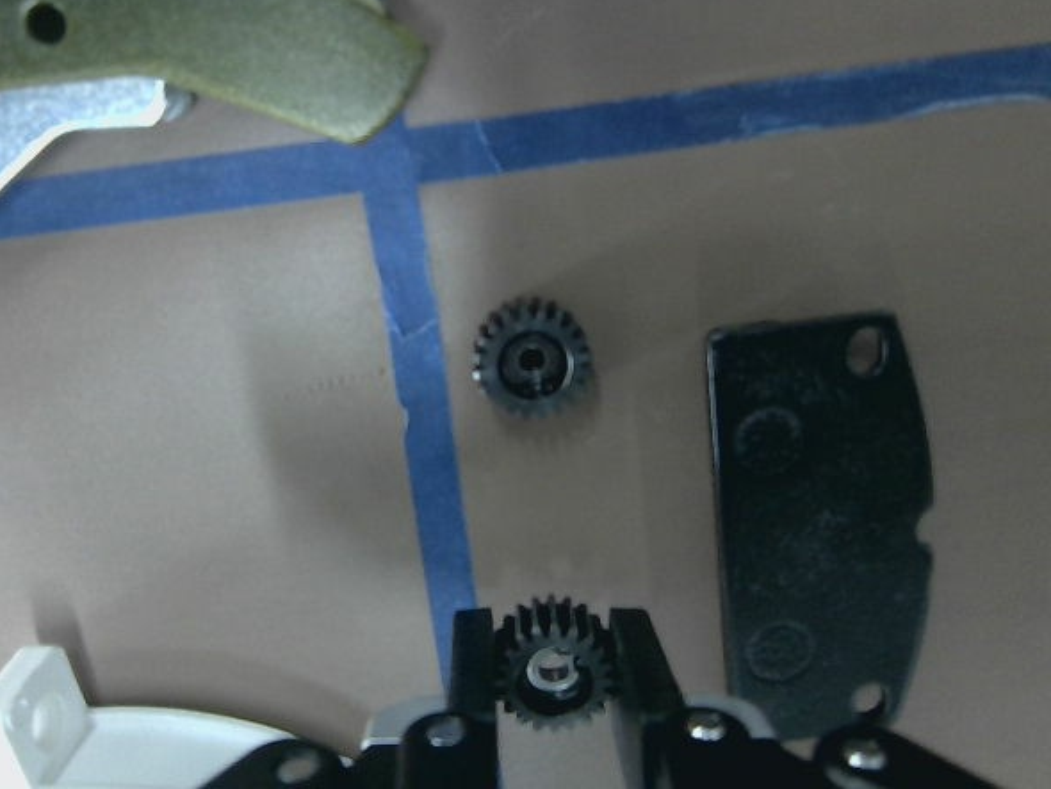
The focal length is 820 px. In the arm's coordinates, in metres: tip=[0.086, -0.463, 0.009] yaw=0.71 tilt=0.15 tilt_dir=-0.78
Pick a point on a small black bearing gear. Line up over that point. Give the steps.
Small black bearing gear: pixel (547, 688)
Spot straight below the gripper: (549, 660)
Error right in the image ~ -0.002 m
Error up in the image ~ 0.004 m
Image right, in the arm's axes = (cos(yaw), sin(yaw)) = (cos(0.71), sin(0.71)) = (0.758, 0.652)
Image up, in the arm's axes = (-sin(yaw), cos(yaw)) = (-0.652, 0.758)
Move = error right * image right + error up * image up = -0.002 * (0.758, 0.652) + 0.004 * (-0.652, 0.758) = (-0.004, 0.002) m
Target = tip + move = (0.086, -0.463) + (-0.004, 0.002) = (0.082, -0.461) m
Distance to move = sqrt((-0.004)**2 + 0.002**2) = 0.004 m
Lined up before the move (within 0.02 m)? 0.004 < 0.02, so yes
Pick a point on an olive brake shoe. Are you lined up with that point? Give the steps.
Olive brake shoe: pixel (180, 24)
Spot straight below the gripper: (549, 660)
Error right in the image ~ -0.055 m
Error up in the image ~ 0.114 m
Image right, in the arm's axes = (cos(yaw), sin(yaw)) = (cos(0.71), sin(0.71)) = (0.758, 0.652)
Image up, in the arm's axes = (-sin(yaw), cos(yaw)) = (-0.652, 0.758)
Move = error right * image right + error up * image up = -0.055 * (0.758, 0.652) + 0.114 * (-0.652, 0.758) = (-0.116, 0.051) m
Target = tip + move = (0.086, -0.463) + (-0.116, 0.051) = (-0.030, -0.412) m
Distance to move = sqrt((-0.116)**2 + 0.051**2) = 0.127 m
Lined up (within 0.02 m)? 0.127 >= 0.02, so no
